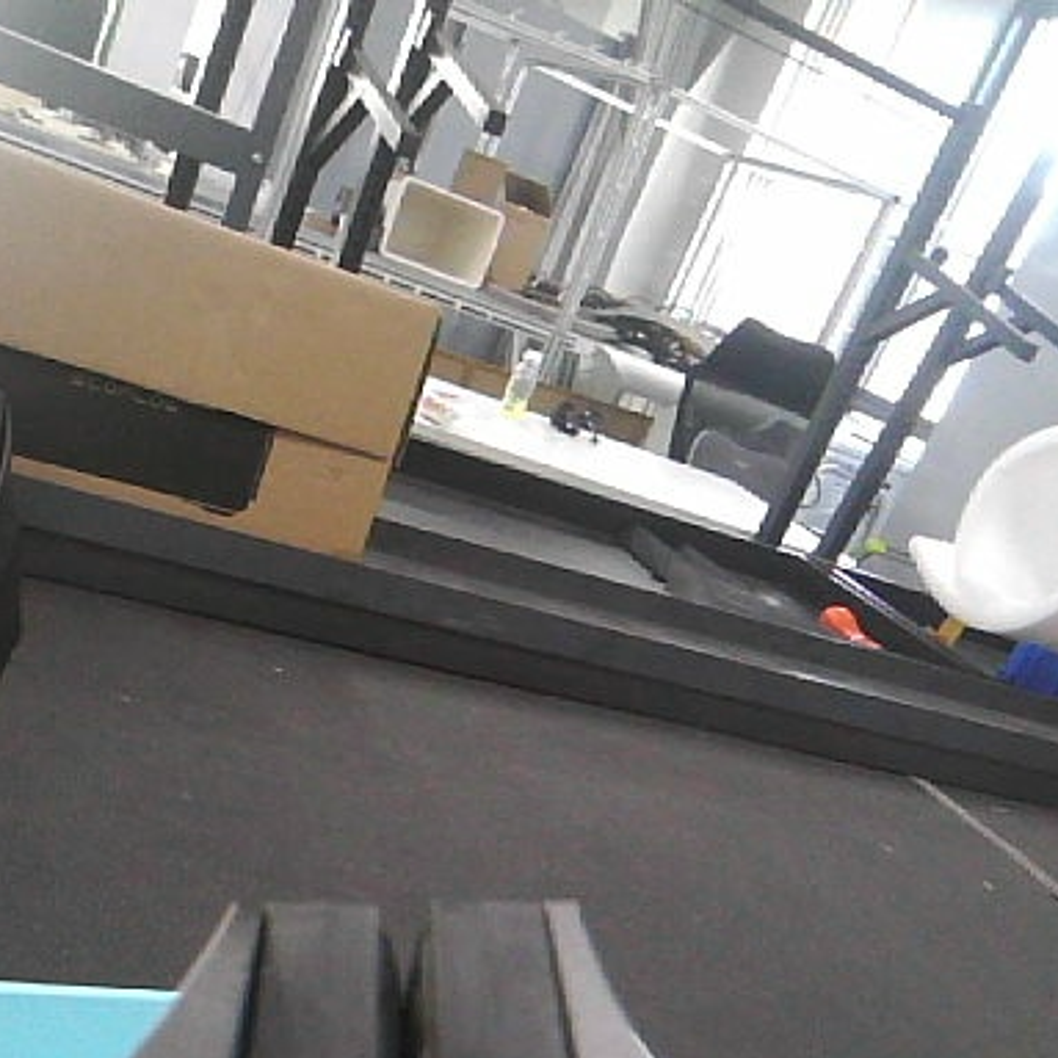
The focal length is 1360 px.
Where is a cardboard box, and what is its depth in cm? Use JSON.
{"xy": [161, 330], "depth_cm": 102.9}
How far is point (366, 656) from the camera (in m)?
1.184
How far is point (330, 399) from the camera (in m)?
1.075
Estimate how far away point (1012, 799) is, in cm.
150.1
